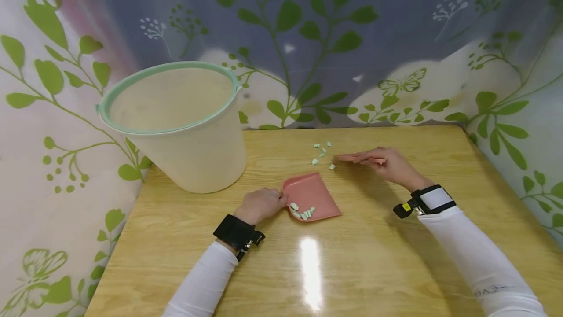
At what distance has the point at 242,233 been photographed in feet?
1.371

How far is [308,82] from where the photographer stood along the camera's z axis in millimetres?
595

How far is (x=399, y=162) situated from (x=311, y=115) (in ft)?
1.061

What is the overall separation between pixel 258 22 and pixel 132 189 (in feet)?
1.773

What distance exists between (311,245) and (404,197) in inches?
11.15

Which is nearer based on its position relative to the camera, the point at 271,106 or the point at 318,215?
the point at 318,215

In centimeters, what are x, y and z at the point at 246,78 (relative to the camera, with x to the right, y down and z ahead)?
(-9.0, -23.0, 57.4)

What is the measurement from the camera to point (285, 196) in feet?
1.785

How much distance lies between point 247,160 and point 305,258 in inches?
13.02

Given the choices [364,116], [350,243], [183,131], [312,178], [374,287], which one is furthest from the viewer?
[364,116]

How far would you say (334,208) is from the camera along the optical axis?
555mm

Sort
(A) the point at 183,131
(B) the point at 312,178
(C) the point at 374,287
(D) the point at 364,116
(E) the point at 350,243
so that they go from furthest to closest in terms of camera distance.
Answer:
1. (D) the point at 364,116
2. (B) the point at 312,178
3. (E) the point at 350,243
4. (C) the point at 374,287
5. (A) the point at 183,131

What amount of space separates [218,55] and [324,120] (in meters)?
0.368

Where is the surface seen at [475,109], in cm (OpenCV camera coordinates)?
(57.8, -16.4, 66.1)

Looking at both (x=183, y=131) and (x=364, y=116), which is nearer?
(x=183, y=131)

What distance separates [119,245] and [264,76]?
577 mm

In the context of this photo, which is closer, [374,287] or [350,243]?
[374,287]

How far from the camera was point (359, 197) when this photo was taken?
22.77 inches

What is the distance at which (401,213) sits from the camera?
18.63 inches

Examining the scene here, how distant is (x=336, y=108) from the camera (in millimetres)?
666

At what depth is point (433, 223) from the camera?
0.404 meters

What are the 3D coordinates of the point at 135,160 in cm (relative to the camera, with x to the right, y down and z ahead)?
(-39.1, 0.5, 59.4)

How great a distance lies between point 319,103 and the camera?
65.5cm
